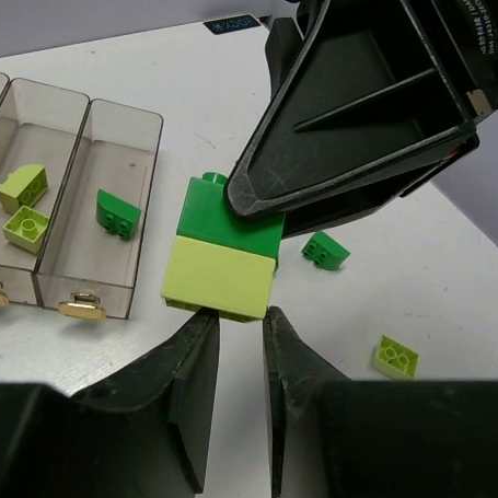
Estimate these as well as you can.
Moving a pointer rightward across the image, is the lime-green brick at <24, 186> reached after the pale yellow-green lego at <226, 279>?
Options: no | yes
no
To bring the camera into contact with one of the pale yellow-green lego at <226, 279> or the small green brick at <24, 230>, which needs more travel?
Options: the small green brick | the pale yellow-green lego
the small green brick
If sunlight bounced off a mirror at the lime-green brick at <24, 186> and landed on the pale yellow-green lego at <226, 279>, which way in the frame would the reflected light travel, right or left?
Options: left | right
right
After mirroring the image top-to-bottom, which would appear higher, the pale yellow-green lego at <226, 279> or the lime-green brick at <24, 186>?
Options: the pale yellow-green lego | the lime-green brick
the pale yellow-green lego
